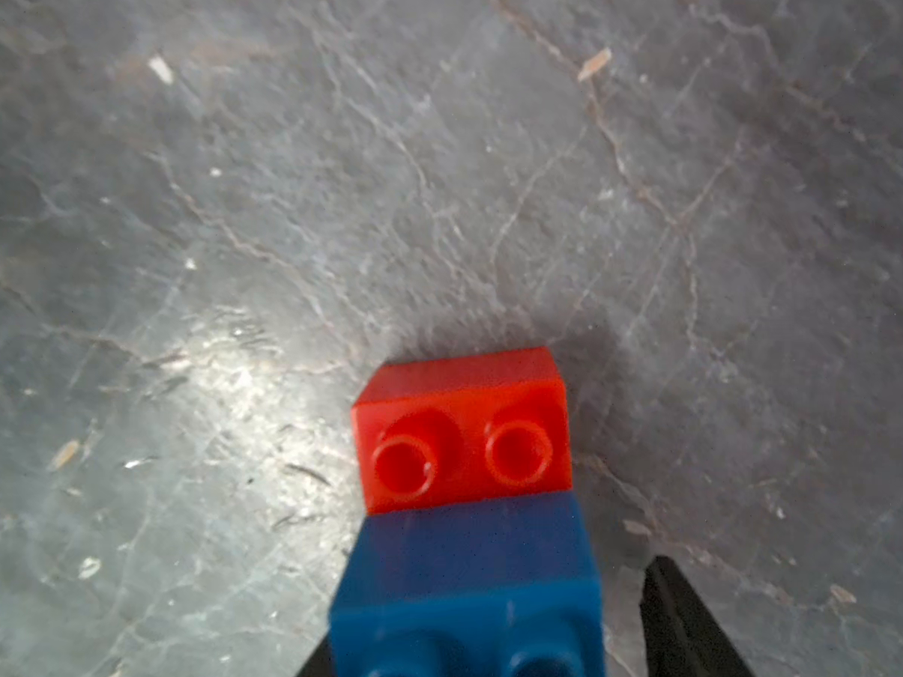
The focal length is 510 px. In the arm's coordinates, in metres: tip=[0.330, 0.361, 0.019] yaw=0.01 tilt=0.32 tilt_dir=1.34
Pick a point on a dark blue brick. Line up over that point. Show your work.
Dark blue brick: pixel (472, 586)
Going straight down, the gripper lands at: (519, 586)
Gap right in the image ≈ -0.008 m
Gap up in the image ≈ 0.026 m
Image right, in the arm's axes = (cos(yaw), sin(yaw)) = (cos(0.01), sin(0.01)) = (1.000, 0.010)
Image up, in the arm's axes = (-sin(yaw), cos(yaw)) = (-0.010, 1.000)
Move = gap right · image right + gap up · image up = -0.008 · (1.000, 0.010) + 0.026 · (-0.010, 1.000) = (-0.008, 0.026) m
Target = tip + move = (0.330, 0.361) + (-0.008, 0.026) = (0.322, 0.387) m
Length of the move = √((-0.008)² + 0.026²) = 0.027 m
Already lined up (within 0.02 m)? 0.027 ≥ 0.02, so no
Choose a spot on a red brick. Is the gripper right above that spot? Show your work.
Red brick: pixel (461, 430)
Going straight down, the gripper lands at: (519, 586)
Gap right in the image ≈ -0.010 m
Gap up in the image ≈ 0.038 m
Image right, in the arm's axes = (cos(yaw), sin(yaw)) = (cos(0.01), sin(0.01)) = (1.000, 0.010)
Image up, in the arm's axes = (-sin(yaw), cos(yaw)) = (-0.010, 1.000)
Move = gap right · image right + gap up · image up = -0.010 · (1.000, 0.010) + 0.038 · (-0.010, 1.000) = (-0.010, 0.038) m
Target = tip + move = (0.330, 0.361) + (-0.010, 0.038) = (0.320, 0.399) m
Length of the move = √((-0.010)² + 0.038²) = 0.039 m
Lined up (within 0.02 m)? 0.039 ≥ 0.02, so no
